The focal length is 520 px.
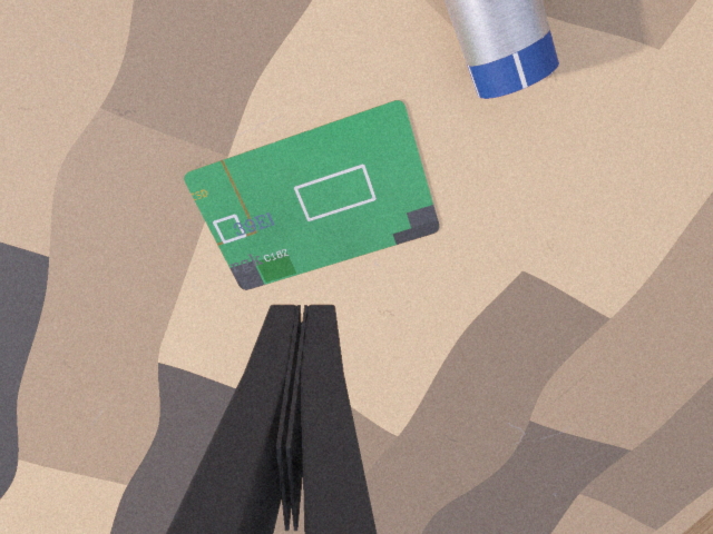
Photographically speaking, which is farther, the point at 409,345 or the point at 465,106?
the point at 409,345

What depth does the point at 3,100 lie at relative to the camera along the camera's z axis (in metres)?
0.182

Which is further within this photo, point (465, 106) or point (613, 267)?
point (613, 267)

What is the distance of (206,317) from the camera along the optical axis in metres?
0.226

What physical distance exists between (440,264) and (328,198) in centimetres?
5.4

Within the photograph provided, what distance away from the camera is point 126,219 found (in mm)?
204

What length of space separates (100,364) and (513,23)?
0.708 ft

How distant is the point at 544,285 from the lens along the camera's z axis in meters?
0.220

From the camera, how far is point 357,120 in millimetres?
185

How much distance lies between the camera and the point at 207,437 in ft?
0.855

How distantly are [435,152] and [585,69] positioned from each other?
0.187ft

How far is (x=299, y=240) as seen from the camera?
0.682 feet

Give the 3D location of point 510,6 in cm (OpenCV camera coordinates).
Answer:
(4.3, -7.3, 14.6)

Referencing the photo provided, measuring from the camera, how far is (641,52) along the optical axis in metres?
0.176

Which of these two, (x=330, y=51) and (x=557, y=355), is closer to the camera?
(x=330, y=51)

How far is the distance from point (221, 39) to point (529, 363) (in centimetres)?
18.5

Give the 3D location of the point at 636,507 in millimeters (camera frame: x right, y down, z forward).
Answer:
(155, 133, 289)

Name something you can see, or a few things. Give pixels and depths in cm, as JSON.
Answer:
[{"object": "card", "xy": [316, 197], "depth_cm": 19.9}, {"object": "battery", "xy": [504, 43], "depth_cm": 15.1}]
